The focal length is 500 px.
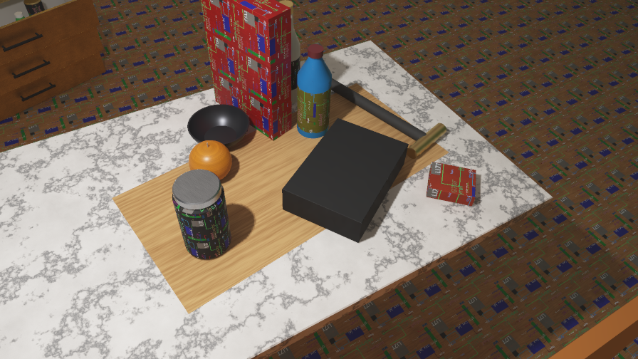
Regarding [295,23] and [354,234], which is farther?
[295,23]

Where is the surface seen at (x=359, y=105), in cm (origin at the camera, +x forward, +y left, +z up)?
(112.1, -9.3, 16.8)

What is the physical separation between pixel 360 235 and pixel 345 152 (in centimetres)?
17.2

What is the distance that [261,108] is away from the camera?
3.319ft

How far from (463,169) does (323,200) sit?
1.001 feet

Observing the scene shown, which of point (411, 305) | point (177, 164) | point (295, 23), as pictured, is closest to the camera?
point (177, 164)

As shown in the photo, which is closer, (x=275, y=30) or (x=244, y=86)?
(x=275, y=30)

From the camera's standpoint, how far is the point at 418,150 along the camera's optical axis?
1015mm

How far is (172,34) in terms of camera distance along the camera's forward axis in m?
2.710

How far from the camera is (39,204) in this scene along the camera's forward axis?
0.912 meters

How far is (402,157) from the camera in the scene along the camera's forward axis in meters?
0.968

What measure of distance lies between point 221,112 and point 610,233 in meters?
1.595

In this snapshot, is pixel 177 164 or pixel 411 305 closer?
pixel 177 164

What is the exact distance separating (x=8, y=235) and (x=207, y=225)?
0.378 metres

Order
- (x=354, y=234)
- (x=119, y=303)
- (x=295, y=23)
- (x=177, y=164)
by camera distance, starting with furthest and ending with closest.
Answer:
1. (x=295, y=23)
2. (x=177, y=164)
3. (x=354, y=234)
4. (x=119, y=303)

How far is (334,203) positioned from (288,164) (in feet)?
0.598

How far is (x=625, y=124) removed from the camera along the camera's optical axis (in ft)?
7.665

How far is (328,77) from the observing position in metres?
0.967

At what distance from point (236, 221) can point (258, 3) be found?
39.0cm

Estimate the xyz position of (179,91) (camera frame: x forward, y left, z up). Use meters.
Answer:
(2.376, 0.668, 0.422)

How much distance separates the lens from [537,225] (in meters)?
1.904

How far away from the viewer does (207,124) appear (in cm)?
106.2

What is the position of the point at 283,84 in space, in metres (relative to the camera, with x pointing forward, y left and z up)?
(0.970, 0.070, 0.186)
